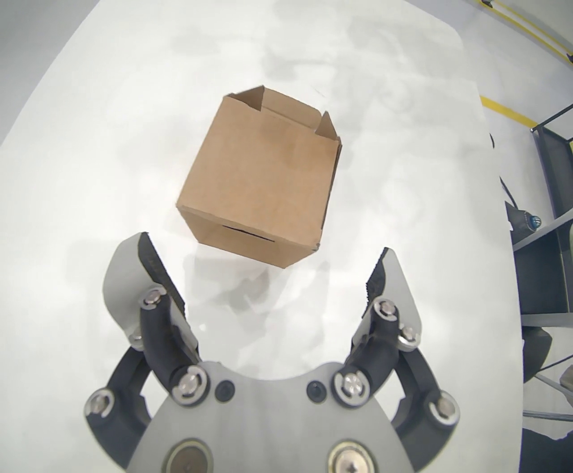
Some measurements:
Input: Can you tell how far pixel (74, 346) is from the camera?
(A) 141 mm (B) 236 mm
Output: A
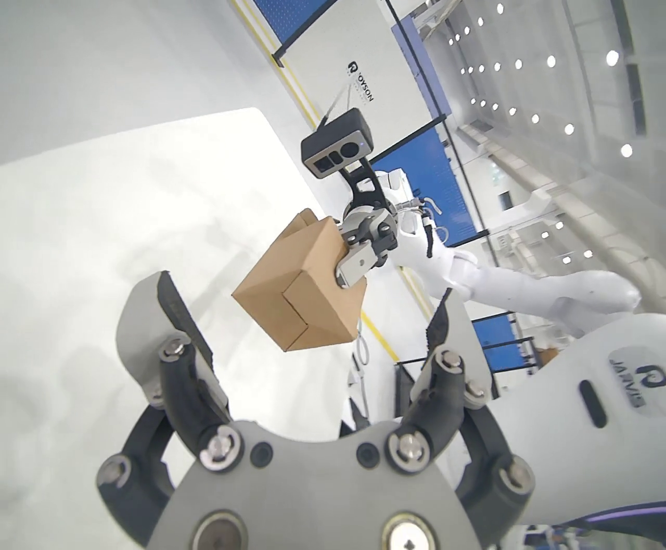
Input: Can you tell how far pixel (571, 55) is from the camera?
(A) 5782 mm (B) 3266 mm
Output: B
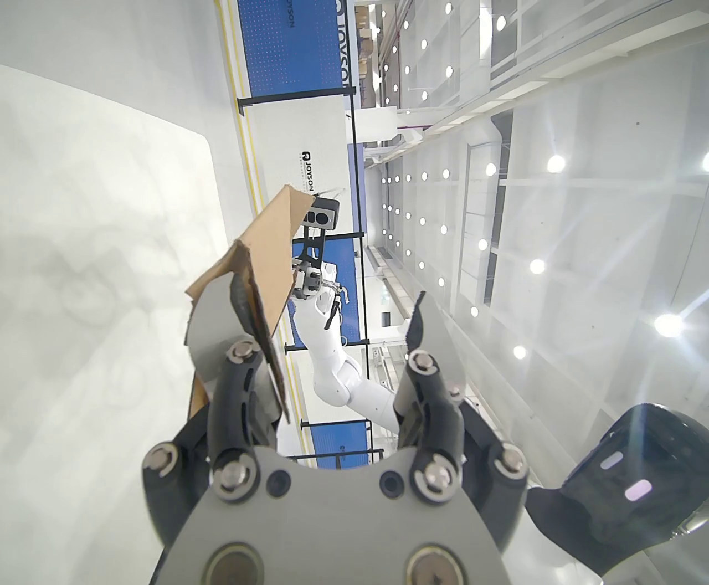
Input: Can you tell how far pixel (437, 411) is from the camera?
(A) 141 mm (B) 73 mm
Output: B
